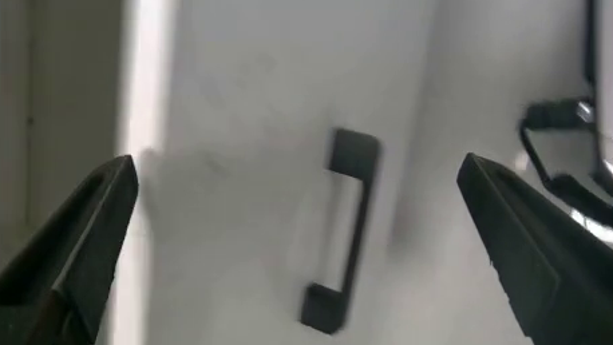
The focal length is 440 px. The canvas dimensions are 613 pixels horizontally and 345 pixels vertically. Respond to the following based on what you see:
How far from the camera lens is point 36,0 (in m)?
0.177

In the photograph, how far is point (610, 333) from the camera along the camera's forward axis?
0.074 metres

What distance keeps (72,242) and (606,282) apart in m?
0.102

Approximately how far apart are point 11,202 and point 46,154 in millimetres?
27

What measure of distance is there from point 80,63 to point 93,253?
5.66 inches

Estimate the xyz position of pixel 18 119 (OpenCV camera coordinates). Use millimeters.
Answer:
(-128, -24, 179)

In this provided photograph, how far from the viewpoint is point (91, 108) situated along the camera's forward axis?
0.207 meters

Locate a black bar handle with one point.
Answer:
[354, 154]

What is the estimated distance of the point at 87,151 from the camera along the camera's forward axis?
21.0cm

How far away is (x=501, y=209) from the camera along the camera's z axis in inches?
4.19

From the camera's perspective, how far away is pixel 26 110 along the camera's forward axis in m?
0.181

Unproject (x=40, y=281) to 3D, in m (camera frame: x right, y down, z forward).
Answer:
(-0.050, 0.020, 0.075)

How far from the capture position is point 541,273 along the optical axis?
0.091 metres

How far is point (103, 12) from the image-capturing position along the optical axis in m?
0.203
